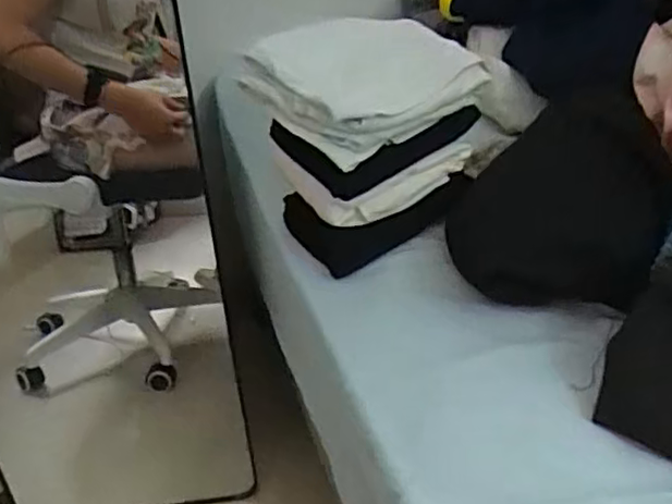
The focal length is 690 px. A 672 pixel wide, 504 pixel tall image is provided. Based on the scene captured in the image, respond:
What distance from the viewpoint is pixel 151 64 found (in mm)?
1334

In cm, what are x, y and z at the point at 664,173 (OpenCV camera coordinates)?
(29.6, -7.0, 63.6)

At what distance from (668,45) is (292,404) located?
0.659 metres

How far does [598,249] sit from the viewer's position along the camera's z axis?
62.5cm

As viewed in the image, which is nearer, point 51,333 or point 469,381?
point 469,381

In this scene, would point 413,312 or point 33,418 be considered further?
point 33,418

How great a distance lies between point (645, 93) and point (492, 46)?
0.770 ft

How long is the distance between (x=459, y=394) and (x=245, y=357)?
0.493m

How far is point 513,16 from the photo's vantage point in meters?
0.807

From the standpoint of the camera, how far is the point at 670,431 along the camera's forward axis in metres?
0.511

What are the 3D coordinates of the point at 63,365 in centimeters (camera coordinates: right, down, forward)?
(-63.1, 26.3, 158.9)

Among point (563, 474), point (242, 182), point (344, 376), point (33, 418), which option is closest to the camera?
point (563, 474)

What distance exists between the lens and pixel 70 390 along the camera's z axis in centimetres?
155.5

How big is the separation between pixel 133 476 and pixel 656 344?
49.57 inches

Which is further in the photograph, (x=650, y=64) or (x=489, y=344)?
(x=650, y=64)

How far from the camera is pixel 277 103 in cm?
60.6

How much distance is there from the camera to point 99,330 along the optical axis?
1.599m

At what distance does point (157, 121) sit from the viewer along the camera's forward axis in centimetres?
121.0

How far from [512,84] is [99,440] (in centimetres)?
119.4

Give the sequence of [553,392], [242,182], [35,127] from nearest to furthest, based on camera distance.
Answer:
[553,392], [242,182], [35,127]

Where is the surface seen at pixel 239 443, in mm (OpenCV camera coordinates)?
(-210, 416, 1481)

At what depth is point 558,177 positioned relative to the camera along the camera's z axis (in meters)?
0.675

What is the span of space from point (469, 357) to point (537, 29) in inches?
16.27
